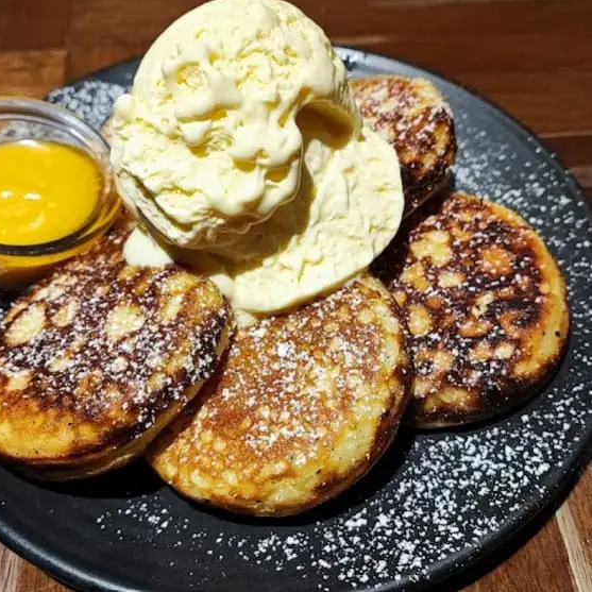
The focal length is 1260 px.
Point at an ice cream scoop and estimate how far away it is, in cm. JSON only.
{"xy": [255, 154], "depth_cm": 34.1}
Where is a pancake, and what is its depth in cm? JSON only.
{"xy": [95, 364], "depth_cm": 35.8}
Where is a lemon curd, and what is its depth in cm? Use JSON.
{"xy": [22, 191], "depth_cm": 42.2}
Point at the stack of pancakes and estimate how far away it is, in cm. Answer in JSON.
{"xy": [285, 366], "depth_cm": 35.8}
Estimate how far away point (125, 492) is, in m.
0.364
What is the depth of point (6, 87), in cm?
51.5
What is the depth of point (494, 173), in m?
0.439
